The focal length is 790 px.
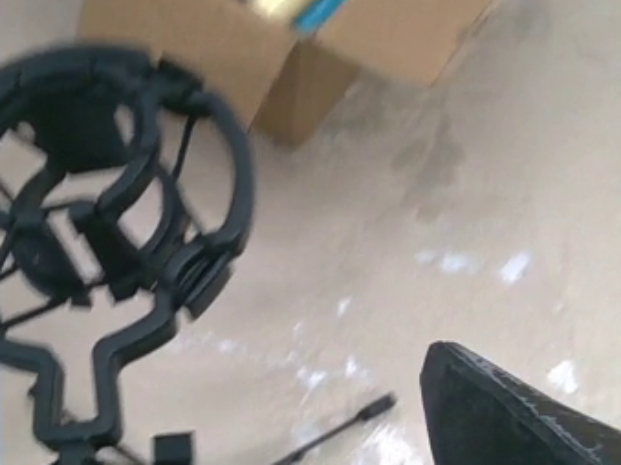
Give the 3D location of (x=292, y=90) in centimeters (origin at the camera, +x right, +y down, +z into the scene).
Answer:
(-1.2, -8.3, 46.3)

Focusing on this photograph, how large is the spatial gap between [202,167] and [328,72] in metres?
0.103

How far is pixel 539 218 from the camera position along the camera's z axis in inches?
20.29

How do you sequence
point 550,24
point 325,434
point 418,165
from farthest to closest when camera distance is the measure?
point 550,24 → point 418,165 → point 325,434

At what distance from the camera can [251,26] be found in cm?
39.7

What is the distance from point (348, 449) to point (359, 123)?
20.9cm

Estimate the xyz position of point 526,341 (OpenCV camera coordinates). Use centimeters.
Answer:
(12.7, 6.5, 49.0)

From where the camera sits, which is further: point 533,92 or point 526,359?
point 533,92

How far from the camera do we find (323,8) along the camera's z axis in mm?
447

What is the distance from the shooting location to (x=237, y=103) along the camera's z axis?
16.05 inches

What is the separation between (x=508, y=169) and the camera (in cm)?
52.5

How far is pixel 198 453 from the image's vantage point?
45.9 centimetres

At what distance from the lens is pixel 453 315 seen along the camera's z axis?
49.2 cm

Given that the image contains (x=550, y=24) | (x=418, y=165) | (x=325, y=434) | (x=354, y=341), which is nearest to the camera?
(x=325, y=434)

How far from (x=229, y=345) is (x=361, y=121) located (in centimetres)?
17.2

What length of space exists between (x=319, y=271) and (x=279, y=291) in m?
0.028

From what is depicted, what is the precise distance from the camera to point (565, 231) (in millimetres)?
513

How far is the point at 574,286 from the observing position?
0.502 m

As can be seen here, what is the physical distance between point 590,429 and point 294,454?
35.7 cm

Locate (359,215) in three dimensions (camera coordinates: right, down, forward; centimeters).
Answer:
(3.0, -1.1, 51.1)

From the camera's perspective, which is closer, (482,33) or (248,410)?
(248,410)

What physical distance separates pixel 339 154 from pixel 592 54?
0.615 feet
